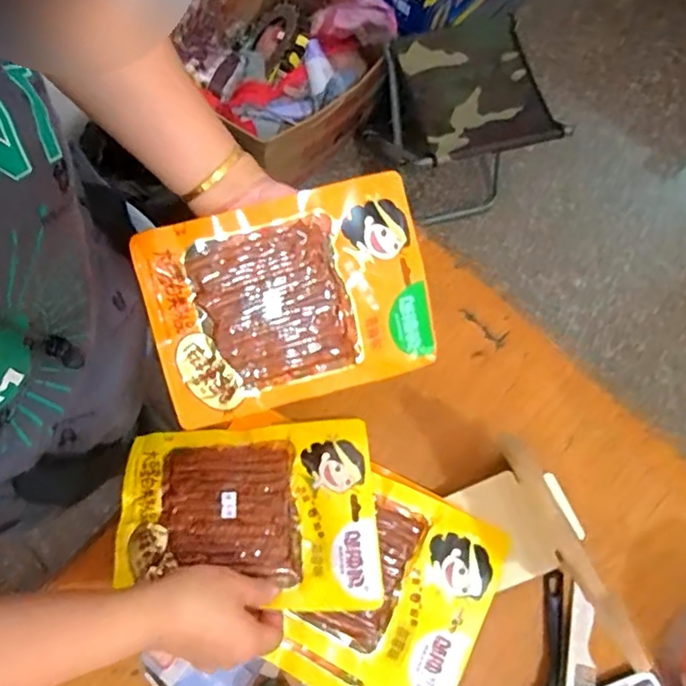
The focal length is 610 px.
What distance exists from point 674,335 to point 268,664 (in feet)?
3.980

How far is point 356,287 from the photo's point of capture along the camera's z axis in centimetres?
48.4

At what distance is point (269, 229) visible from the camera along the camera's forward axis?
1.510 feet

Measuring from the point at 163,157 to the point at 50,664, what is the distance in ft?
1.095

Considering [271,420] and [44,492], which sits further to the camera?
[271,420]

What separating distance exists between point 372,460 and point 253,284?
0.201m

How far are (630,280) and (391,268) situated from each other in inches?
43.65

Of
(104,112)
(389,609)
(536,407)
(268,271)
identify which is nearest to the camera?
(104,112)

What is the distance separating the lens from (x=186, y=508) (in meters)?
0.507

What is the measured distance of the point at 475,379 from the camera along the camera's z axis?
0.594 metres

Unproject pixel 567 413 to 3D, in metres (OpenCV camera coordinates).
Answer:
(0.210, 0.067, 0.602)

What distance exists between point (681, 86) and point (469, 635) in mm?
1453

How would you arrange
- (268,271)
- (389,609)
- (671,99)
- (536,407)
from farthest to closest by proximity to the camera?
(671,99), (536,407), (389,609), (268,271)

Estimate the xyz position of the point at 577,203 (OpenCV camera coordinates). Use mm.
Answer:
(530, -320, 1448)

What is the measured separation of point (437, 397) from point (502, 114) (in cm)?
80.0

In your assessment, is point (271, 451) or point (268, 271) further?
point (271, 451)

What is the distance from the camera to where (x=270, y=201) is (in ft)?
1.500

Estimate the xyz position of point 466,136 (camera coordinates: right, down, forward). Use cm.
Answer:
(22.6, -38.7, 116.2)

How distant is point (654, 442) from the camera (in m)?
0.600

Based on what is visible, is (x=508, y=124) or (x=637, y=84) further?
(x=637, y=84)

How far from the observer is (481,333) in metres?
0.606

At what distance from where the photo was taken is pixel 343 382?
1.628 feet

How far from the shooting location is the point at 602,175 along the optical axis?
4.760ft
